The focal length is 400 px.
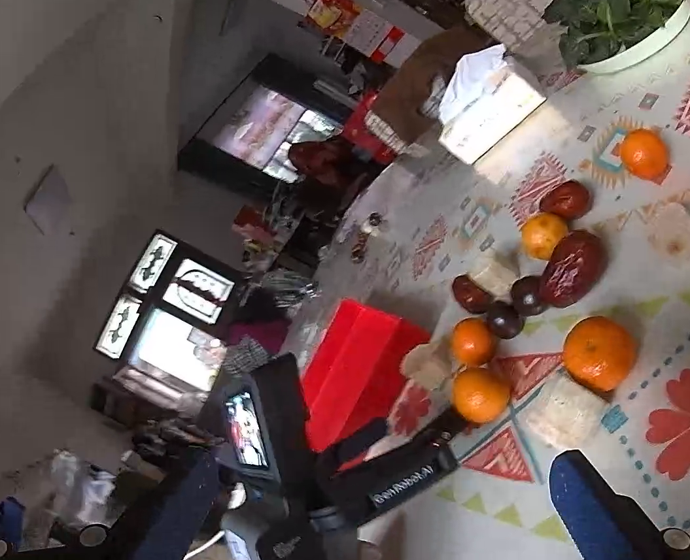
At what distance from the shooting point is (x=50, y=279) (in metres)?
3.739

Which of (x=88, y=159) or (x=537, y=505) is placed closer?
(x=537, y=505)

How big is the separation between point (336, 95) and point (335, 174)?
136.50 inches

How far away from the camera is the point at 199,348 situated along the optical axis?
5115 mm

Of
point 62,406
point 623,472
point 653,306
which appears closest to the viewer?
point 623,472

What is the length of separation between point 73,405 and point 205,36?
15.926 feet

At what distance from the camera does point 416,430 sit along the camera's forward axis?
30.7 centimetres

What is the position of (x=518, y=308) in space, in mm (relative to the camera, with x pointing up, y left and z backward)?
(-17, -114, -247)

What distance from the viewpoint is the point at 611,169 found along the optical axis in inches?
9.52

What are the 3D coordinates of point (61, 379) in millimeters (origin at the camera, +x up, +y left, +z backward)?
(-1088, 3617, -4041)

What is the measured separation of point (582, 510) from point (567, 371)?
4.31 inches

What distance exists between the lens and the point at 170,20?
279.2 centimetres

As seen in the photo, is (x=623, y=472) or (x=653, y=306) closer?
(x=623, y=472)

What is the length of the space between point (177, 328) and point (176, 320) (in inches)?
4.20

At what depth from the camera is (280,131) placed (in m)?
6.234

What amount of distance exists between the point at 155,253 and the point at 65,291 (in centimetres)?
142.4

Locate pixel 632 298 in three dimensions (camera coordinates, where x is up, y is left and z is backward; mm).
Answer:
(-5, -156, -179)

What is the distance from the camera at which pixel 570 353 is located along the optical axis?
166mm

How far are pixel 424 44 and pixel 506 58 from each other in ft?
1.932

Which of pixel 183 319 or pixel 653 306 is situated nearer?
pixel 653 306

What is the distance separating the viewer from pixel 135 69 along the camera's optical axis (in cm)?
332.8

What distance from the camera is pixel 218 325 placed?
534.6cm

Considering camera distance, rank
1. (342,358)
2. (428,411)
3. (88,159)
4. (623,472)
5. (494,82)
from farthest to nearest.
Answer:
(88,159) → (342,358) → (494,82) → (428,411) → (623,472)
